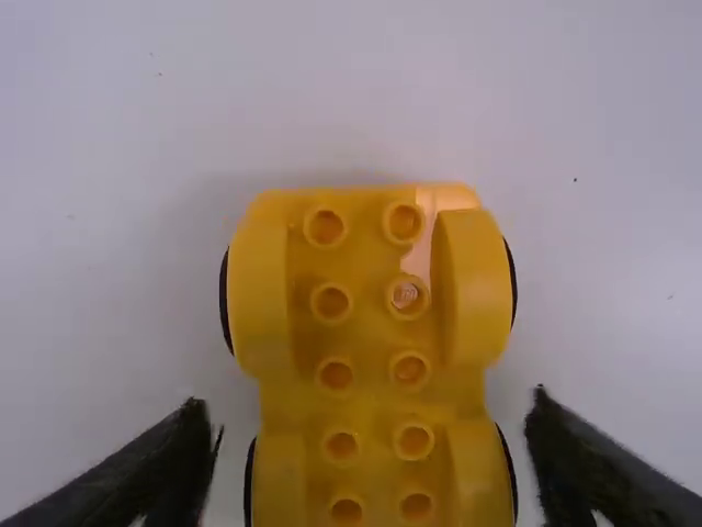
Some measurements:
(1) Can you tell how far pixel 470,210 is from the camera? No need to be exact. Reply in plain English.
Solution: The estimated depth of pixel 470,210 from the camera is 91 mm.
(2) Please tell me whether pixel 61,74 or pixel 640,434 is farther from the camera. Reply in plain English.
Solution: Between pixel 61,74 and pixel 640,434, the object deeper in the scene is pixel 640,434.
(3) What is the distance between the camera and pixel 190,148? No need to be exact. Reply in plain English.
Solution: Pixel 190,148 has a depth from the camera of 107 mm.
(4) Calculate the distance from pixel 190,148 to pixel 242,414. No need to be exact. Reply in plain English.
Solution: Going straight from pixel 190,148 to pixel 242,414 covers 72 mm.
